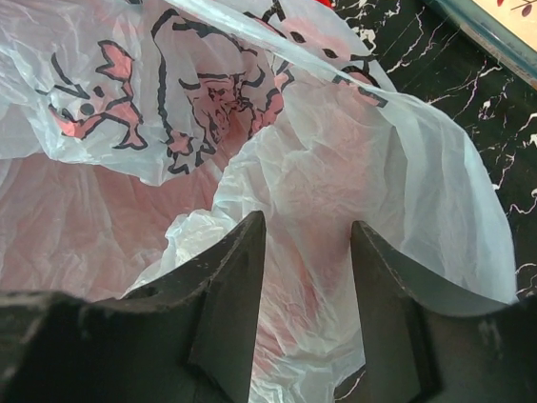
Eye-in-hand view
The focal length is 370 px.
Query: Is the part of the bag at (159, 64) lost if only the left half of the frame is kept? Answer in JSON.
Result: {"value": "no"}
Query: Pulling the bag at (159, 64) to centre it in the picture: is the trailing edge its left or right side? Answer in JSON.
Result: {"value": "left"}
